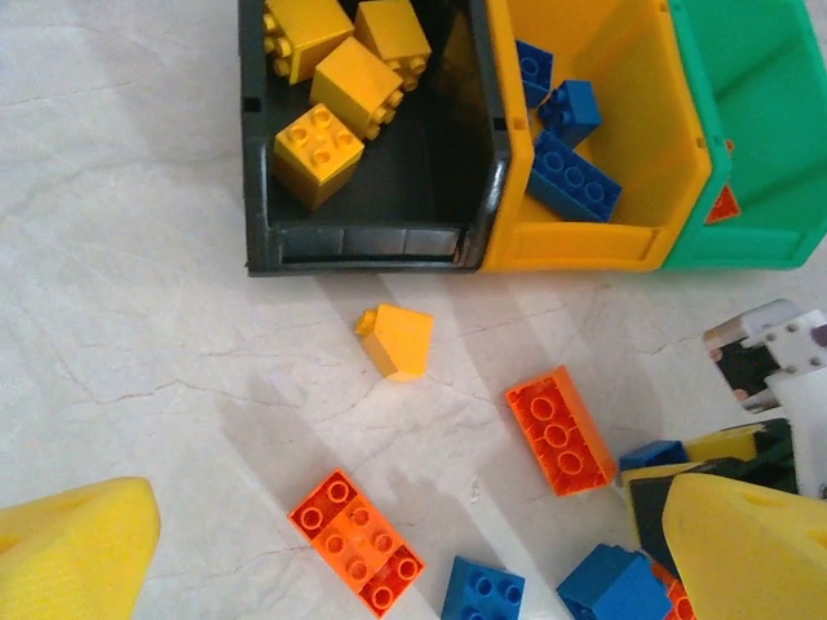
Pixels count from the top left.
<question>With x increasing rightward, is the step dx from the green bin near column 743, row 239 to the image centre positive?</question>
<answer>no</answer>
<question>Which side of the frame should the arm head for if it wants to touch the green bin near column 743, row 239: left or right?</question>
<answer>right</answer>
